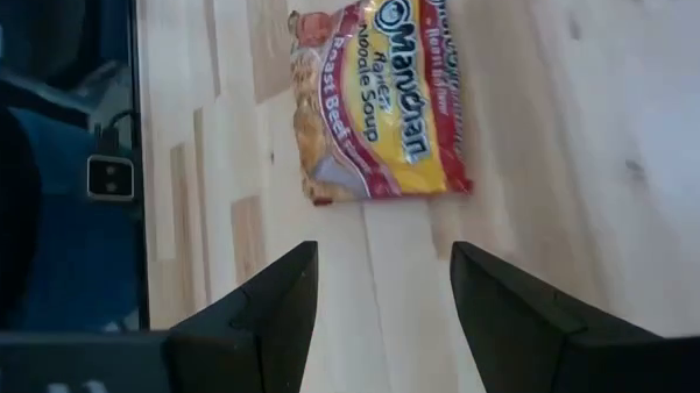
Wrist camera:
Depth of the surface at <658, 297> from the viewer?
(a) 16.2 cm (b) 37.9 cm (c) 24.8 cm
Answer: (a) 16.2 cm
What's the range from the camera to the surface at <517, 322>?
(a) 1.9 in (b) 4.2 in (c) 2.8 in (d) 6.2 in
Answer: (c) 2.8 in
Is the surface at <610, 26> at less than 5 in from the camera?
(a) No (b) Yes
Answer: (a) No
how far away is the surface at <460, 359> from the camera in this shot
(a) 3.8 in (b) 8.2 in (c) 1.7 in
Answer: (b) 8.2 in
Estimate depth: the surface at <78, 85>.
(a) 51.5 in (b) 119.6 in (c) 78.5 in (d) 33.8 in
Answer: (a) 51.5 in
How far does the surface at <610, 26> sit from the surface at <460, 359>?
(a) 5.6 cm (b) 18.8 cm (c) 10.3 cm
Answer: (b) 18.8 cm
